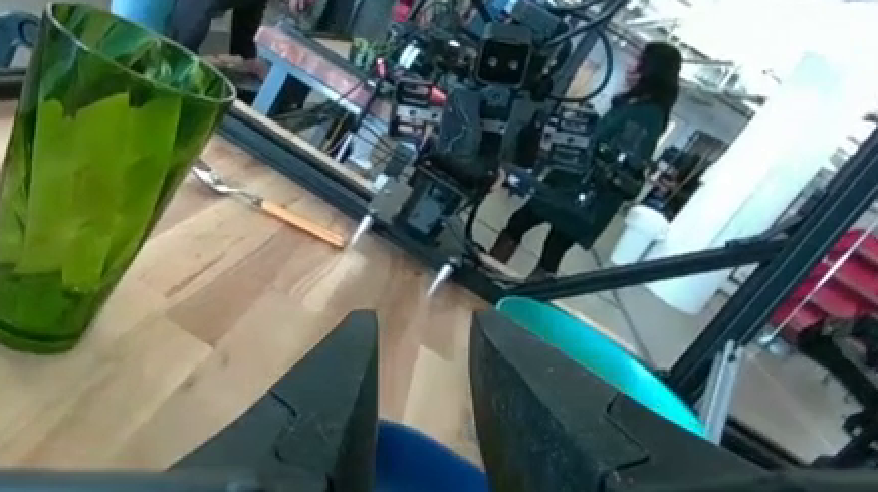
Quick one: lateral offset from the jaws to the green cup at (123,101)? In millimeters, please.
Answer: 115 mm left.
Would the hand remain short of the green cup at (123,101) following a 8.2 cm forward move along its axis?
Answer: Yes.
